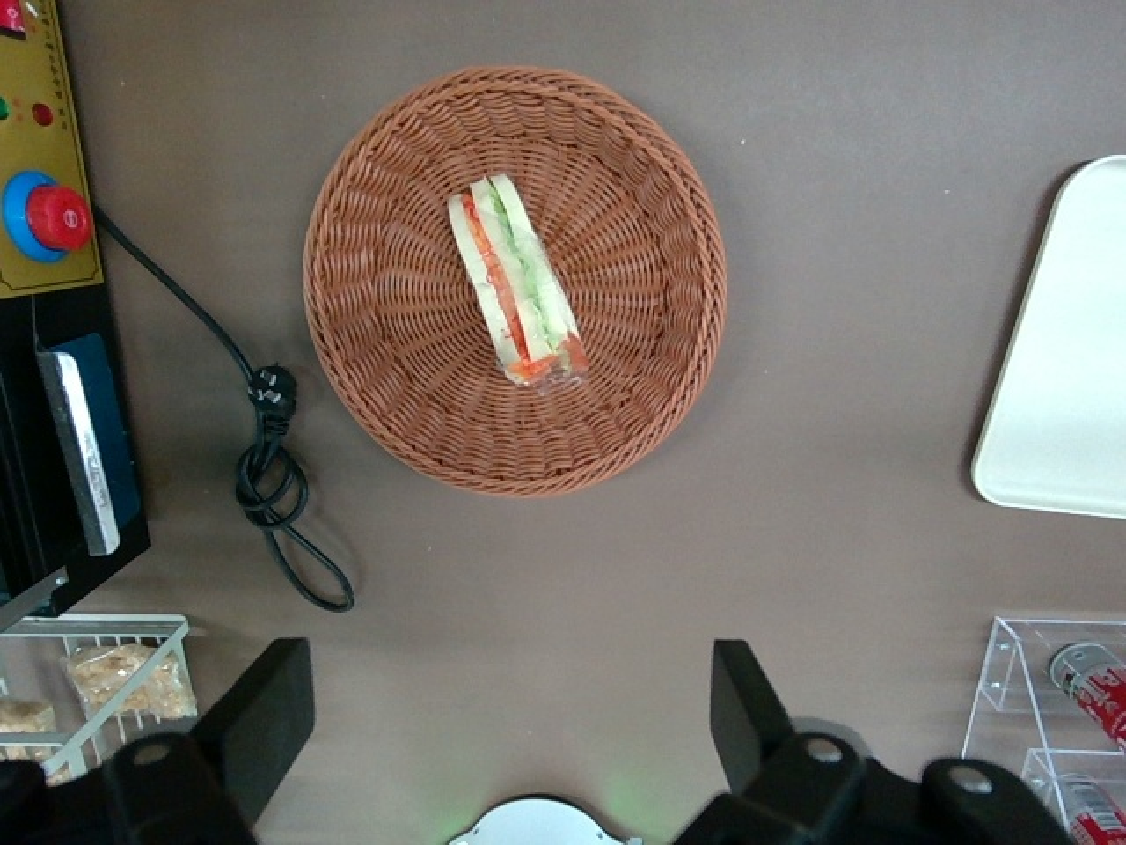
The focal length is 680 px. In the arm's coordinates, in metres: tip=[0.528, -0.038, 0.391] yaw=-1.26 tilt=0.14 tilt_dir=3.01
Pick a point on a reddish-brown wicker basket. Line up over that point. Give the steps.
Reddish-brown wicker basket: at (611, 192)
Where the gripper would land: (573, 376)
Error right in the image ~ 0.025 m
Error up in the image ~ 0.120 m
Image right, in the arm's axes = (cos(yaw), sin(yaw)) = (cos(-1.26), sin(-1.26)) = (0.306, -0.952)
Image up, in the arm's axes = (-sin(yaw), cos(yaw)) = (0.952, 0.306)
Move = error right * image right + error up * image up = 0.025 * (0.306, -0.952) + 0.120 * (0.952, 0.306) = (0.122, 0.013) m
Target = tip + move = (0.528, -0.038) + (0.122, 0.013) = (0.650, -0.025) m
Distance to move = sqrt(0.122**2 + 0.013**2) = 0.123 m
Lined up to begin with (within 0.02 m)? 0.123 >= 0.02, so no
